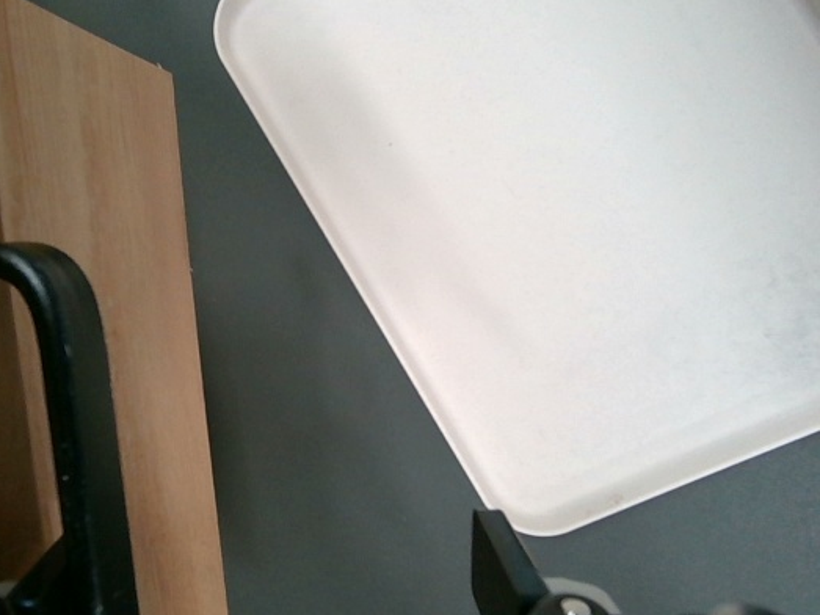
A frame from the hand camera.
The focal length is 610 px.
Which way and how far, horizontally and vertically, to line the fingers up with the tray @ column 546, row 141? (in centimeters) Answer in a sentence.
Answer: Adjust 13.0 cm right and 12.4 cm up.
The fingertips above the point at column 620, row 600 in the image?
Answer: Yes.
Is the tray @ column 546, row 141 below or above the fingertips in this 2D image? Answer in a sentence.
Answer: The tray @ column 546, row 141 appears above the fingertips in the 2D image.
